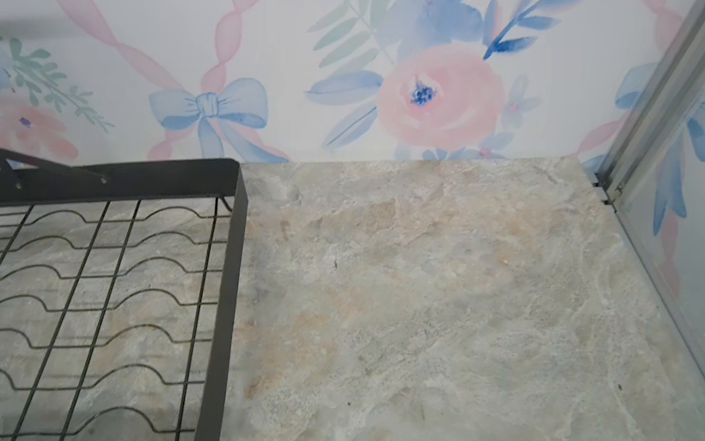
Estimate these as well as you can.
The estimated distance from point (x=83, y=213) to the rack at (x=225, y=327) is 24.3 cm.
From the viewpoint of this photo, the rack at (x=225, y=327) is 32.2 cm away.
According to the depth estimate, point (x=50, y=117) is 48.3 cm from the camera.
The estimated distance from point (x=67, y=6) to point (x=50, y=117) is 14.4 cm.
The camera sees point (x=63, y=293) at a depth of 37.9 cm.
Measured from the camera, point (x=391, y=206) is 47.8 cm away.
